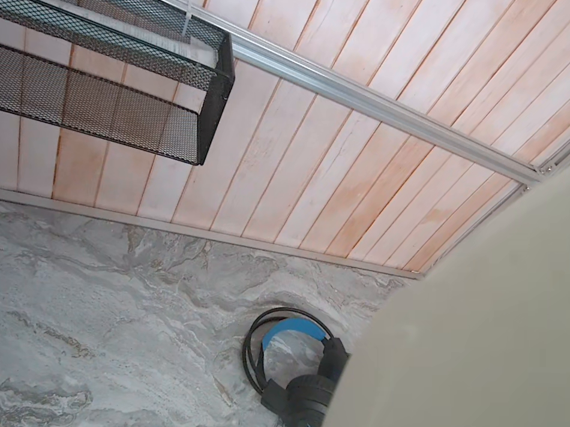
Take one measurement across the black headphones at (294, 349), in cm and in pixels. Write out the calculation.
Actual span ≈ 17.4 cm
Opposite edges: (271, 410), (309, 313)
Span in the image = √((309 − 271)² + (410 − 313)²) = 104 px
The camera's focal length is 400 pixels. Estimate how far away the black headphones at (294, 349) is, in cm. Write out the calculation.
Depth = focal length × actual span / span in the image = 400 × 17.4 / 104 = 66.9 cm
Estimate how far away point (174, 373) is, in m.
0.613
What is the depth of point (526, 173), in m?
0.879
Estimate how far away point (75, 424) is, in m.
0.514
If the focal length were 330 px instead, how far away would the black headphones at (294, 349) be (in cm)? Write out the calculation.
Depth = focal length × actual span / span in the image = 330 × 17.4 / 104 = 55.2 cm
